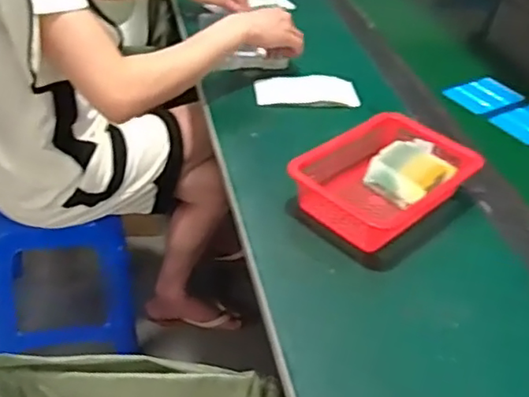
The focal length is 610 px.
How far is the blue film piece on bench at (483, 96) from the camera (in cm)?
105.9
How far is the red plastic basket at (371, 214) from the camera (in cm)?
78.9
